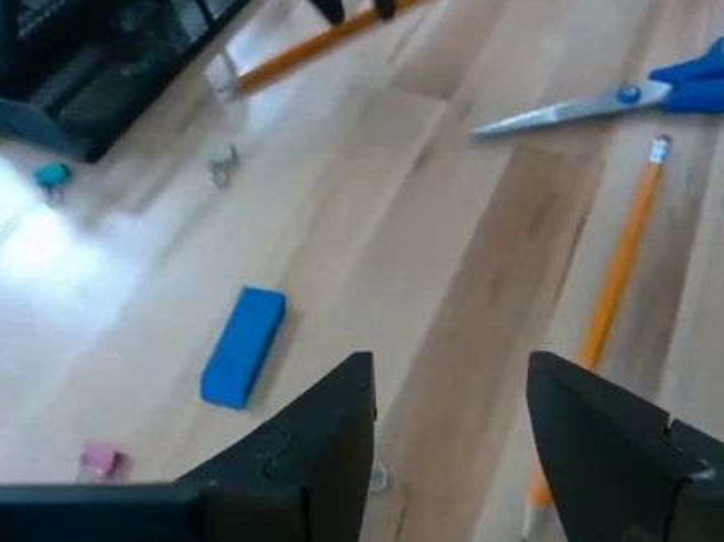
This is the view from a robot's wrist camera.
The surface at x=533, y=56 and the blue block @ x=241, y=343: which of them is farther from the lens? surface at x=533, y=56
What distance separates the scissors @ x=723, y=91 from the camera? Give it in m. 0.239
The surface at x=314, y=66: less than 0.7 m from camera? Yes
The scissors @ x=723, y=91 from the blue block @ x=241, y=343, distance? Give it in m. 0.249
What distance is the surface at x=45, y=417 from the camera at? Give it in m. 0.229
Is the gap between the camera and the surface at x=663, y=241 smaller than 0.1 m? No
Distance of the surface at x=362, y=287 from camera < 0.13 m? No
